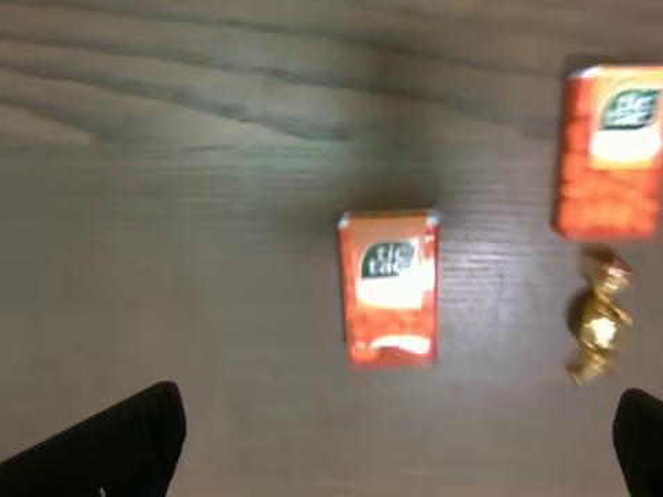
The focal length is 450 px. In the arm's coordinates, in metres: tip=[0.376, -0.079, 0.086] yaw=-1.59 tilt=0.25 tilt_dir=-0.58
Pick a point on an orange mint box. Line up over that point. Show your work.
Orange mint box: at (622, 97)
Going straight down, the gripper lands at: (375, 286)
Offset right in the image ≈ 0.091 m
Offset up in the image ≈ 0.071 m
Image right, in the arm's axes = (cos(yaw), sin(yaw)) = (cos(-1.59), sin(-1.59)) = (-0.019, -1.000)
Image up, in the arm's axes = (-sin(yaw), cos(yaw)) = (1.000, -0.019)
Move = offset right × image right + offset up × image up = 0.091 × (-0.019, -1.000) + 0.071 × (1.000, -0.019) = (0.069, -0.092) m
Target = tip + move = (0.376, -0.079) + (0.069, -0.092) = (0.445, -0.171) m
Distance to move = √(0.069² + (-0.092)²) = 0.115 m
Lined up before the move (within 0.02 m)? 0.115 ≥ 0.02, so no
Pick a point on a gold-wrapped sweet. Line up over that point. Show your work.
Gold-wrapped sweet: at (602, 323)
Going straight down, the gripper lands at: (375, 286)
Offset right in the image ≈ 0.099 m
Offset up in the image ≈ -0.023 m
Image right, in the arm's axes = (cos(yaw), sin(yaw)) = (cos(-1.59), sin(-1.59)) = (-0.019, -1.000)
Image up, in the arm's axes = (-sin(yaw), cos(yaw)) = (1.000, -0.019)
Move = offset right × image right + offset up × image up = 0.099 × (-0.019, -1.000) + (-0.023) × (1.000, -0.019) = (-0.025, -0.099) m
Target = tip + move = (0.376, -0.079) + (-0.025, -0.099) = (0.351, -0.178) m
Distance to move = √((-0.025)² + (-0.099)²) = 0.102 m
Lined up before the move (within 0.02 m)? 0.102 ≥ 0.02, so no
